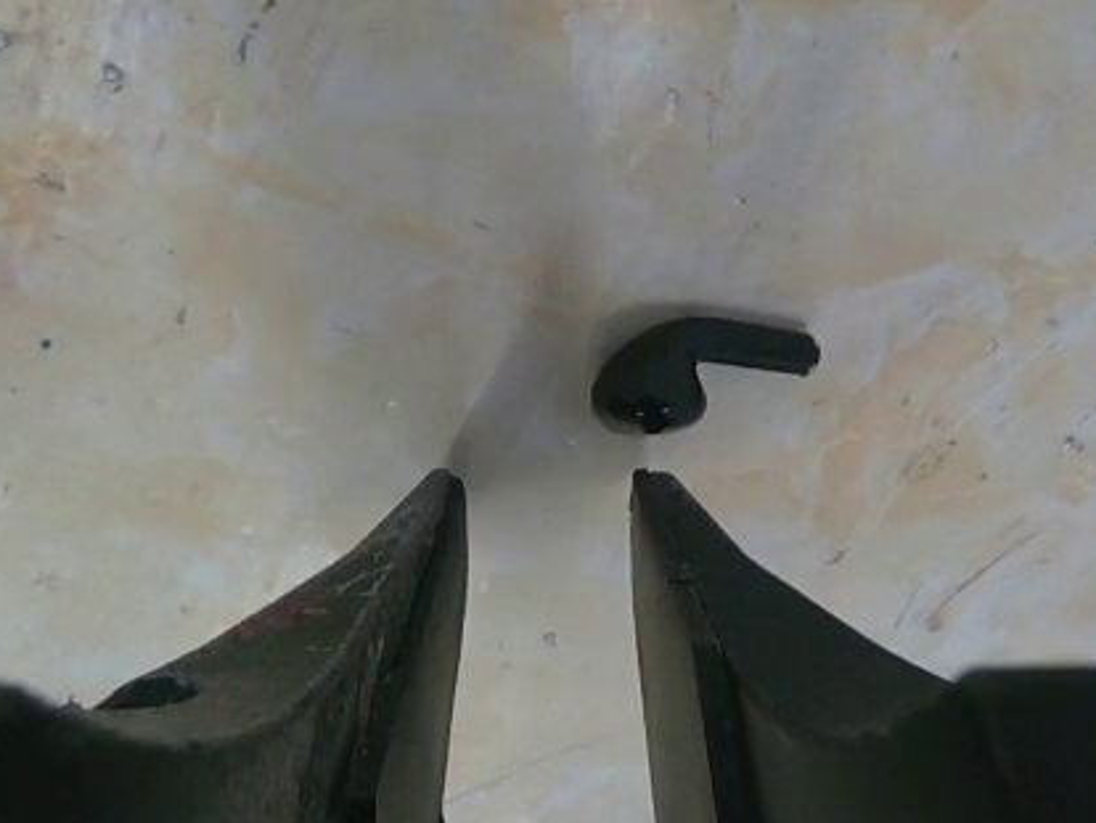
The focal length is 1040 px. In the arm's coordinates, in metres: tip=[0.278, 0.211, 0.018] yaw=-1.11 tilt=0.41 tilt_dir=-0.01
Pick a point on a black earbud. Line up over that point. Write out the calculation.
Black earbud: at (684, 363)
Spot straight below the gripper: (547, 469)
Error right in the picture ~ 0.019 m
Error up in the picture ~ 0.017 m
Picture right, in the arm's axes = (cos(yaw), sin(yaw)) = (cos(-1.11), sin(-1.11)) = (0.445, -0.896)
Picture up, in the arm's axes = (-sin(yaw), cos(yaw)) = (0.896, 0.445)
Move = error right * picture right + error up * picture up = 0.019 * (0.445, -0.896) + 0.017 * (0.896, 0.445) = (0.024, -0.009) m
New position = tip + move = (0.278, 0.211) + (0.024, -0.009) = (0.302, 0.202) m
Distance to move = sqrt(0.024**2 + (-0.009)**2) = 0.026 m
Already lined up (within 0.02 m)? 0.026 >= 0.02, so no
